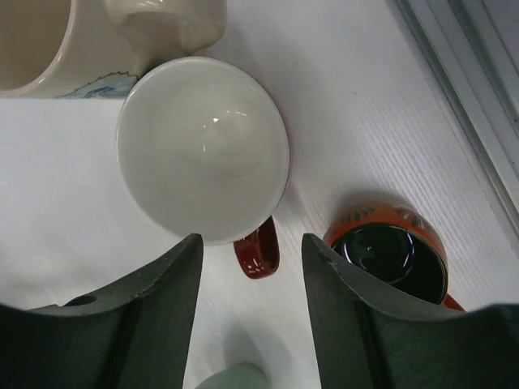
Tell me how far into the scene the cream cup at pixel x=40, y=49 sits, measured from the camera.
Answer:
173 mm
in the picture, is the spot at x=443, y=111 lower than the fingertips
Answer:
No
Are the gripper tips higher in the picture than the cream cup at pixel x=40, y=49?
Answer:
No
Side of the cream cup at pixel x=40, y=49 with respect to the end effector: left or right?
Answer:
Left
